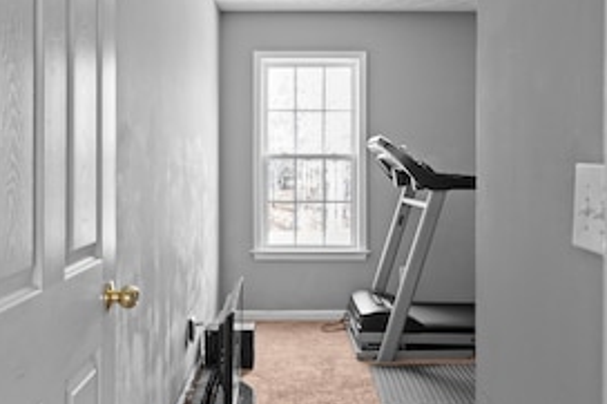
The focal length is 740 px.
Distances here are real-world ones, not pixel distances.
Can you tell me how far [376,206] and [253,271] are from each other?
1188 millimetres

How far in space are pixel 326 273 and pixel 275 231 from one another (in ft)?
1.87

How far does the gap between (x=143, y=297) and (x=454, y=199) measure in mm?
4045

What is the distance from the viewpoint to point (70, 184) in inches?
51.6

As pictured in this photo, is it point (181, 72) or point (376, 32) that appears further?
point (376, 32)

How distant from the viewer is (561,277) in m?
1.08

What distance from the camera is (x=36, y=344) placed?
1.15 metres

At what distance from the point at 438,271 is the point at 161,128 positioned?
12.0ft

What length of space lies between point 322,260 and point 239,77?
1718 mm

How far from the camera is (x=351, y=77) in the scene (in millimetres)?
6396

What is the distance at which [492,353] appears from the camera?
1458 mm

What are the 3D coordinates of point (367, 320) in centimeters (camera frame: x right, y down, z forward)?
(43, 79, 507)

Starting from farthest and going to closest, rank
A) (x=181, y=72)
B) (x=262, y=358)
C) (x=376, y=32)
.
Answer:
(x=376, y=32) → (x=262, y=358) → (x=181, y=72)

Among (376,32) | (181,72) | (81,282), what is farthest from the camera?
(376,32)

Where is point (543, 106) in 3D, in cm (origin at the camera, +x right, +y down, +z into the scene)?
(37, -15, 115)

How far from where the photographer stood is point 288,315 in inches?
250

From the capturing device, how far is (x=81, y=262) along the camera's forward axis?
1381 millimetres

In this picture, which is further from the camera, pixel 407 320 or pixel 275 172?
pixel 275 172

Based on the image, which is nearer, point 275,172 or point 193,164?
point 193,164

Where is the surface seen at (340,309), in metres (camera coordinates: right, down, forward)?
(0.31, 0.90, 6.39)

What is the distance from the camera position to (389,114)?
637 centimetres

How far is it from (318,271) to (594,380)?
5443 mm

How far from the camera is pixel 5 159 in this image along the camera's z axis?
1.04 metres
